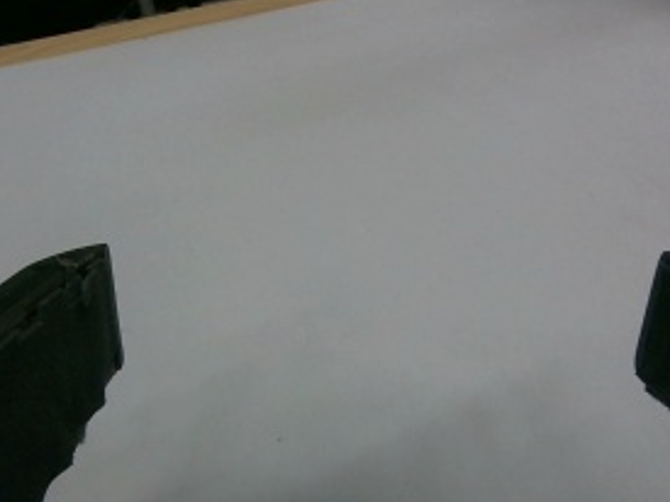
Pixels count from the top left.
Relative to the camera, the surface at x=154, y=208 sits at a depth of 23.9 cm.
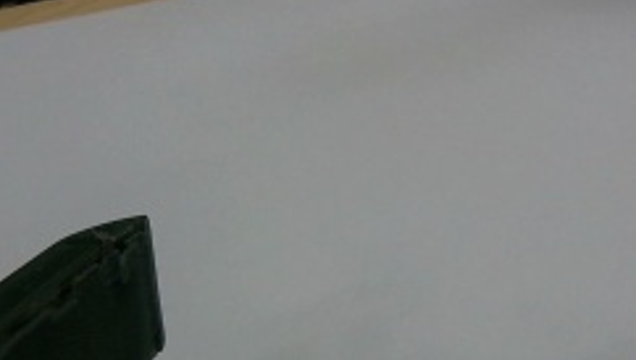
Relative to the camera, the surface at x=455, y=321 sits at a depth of 17.7 cm.
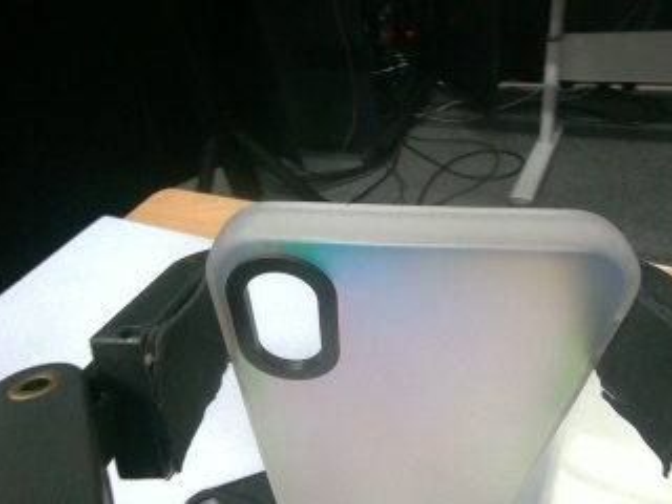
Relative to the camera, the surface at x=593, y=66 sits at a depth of 137.8 cm.
